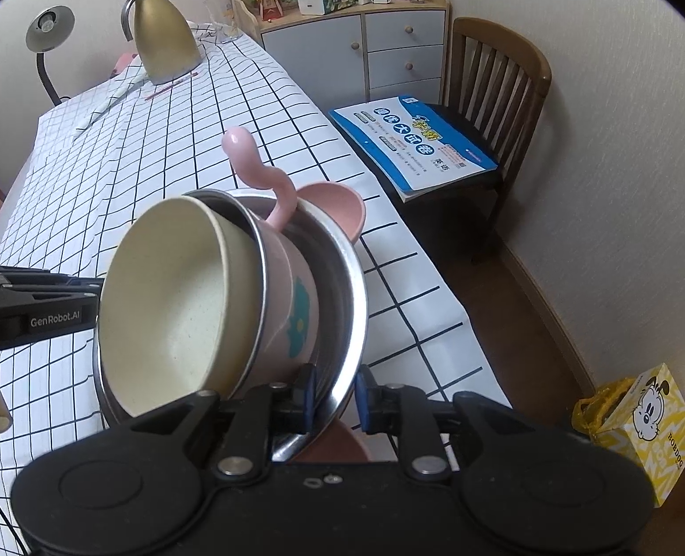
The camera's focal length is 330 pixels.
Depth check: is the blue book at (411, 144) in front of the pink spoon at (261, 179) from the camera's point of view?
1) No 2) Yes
1)
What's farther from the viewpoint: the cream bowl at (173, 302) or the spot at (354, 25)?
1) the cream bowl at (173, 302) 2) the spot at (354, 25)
2)
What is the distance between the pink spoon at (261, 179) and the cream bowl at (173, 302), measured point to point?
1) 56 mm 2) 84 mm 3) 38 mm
2)
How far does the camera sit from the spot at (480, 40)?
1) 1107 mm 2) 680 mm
2)
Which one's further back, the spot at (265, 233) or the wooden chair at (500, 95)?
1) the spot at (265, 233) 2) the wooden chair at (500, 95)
2)
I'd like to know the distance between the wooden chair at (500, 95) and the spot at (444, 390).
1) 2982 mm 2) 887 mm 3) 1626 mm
2)
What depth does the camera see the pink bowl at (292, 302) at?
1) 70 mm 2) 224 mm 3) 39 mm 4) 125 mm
4)
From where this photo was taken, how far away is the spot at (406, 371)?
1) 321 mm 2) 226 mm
2)
